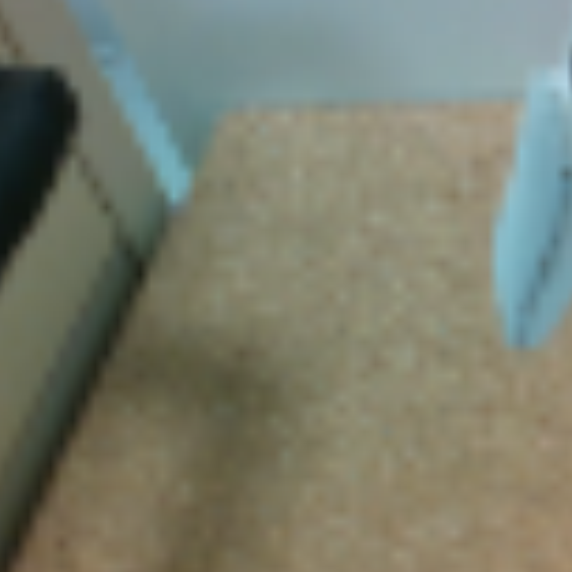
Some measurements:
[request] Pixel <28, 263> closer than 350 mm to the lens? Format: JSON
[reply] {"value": false}
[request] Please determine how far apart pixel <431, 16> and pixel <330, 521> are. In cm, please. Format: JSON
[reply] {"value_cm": 21.9}
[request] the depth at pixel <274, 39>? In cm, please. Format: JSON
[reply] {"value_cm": 52.4}
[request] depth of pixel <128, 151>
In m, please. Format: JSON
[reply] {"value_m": 0.518}
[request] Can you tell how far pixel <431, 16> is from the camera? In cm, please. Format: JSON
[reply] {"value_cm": 49.1}
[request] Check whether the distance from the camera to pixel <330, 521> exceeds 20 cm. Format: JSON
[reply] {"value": true}
